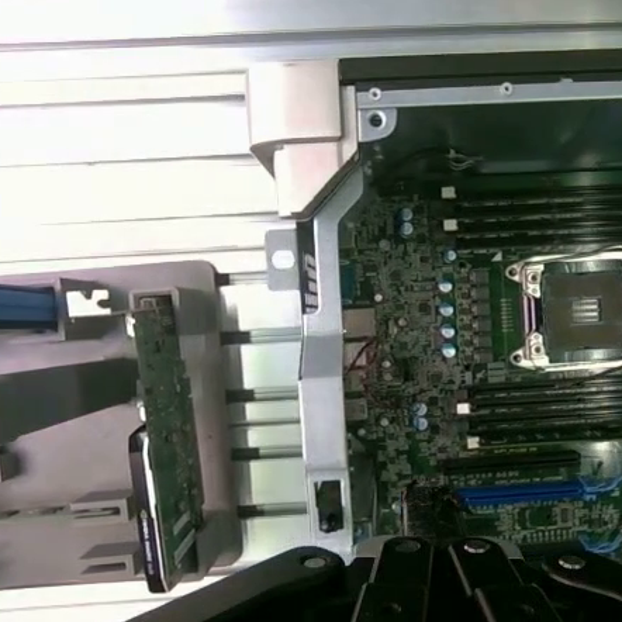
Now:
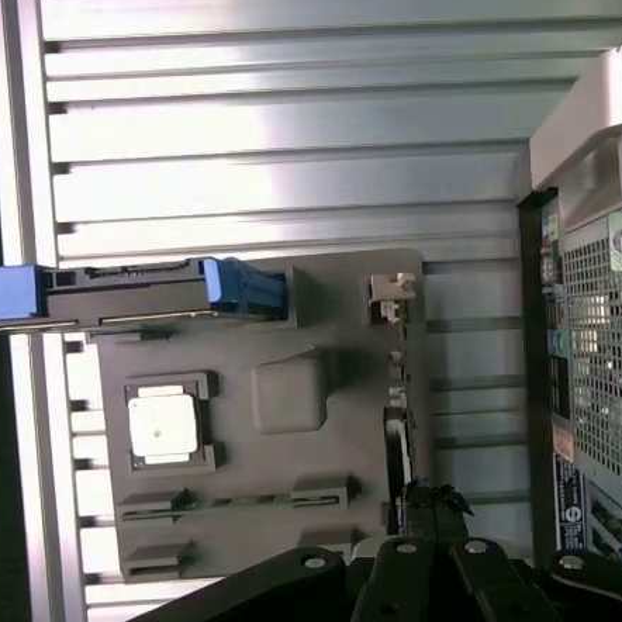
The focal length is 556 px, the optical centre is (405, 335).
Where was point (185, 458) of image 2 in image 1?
out of view
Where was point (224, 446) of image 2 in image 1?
[17, 458]
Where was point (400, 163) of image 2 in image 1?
[193, 175]
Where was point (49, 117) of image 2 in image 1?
out of view
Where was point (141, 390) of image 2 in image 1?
out of view
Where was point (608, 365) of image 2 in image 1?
hidden
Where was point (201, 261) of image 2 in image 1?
out of view
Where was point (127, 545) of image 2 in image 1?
out of view
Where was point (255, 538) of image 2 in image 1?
[49, 549]
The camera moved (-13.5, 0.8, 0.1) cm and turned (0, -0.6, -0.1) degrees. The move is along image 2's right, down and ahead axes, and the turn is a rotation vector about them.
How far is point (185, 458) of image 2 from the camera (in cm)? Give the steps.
Same point in image 1: out of view, so can't triangulate
Depth ≈ 35.5 cm
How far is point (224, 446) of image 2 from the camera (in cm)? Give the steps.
Same point in image 1: (17, 458)
Lens distortion: small
Corrected for the turn = (17, 458) rotated by (0, 0.6, 0.1) degrees = (25, 456)
Disparity in x = 25 − 224 = -199 px
Pixels from centre = 25 − 405 = -380 px
Depth = (focal length × move right − pixels from centre × move ahead) ÷ disparity = (556 × (-13.5) − (-380) × 0.1) ÷ (-199) = (-7506 − (-38)) ÷ (-199) = -7468 ÷ (-199) = 37.5 cm
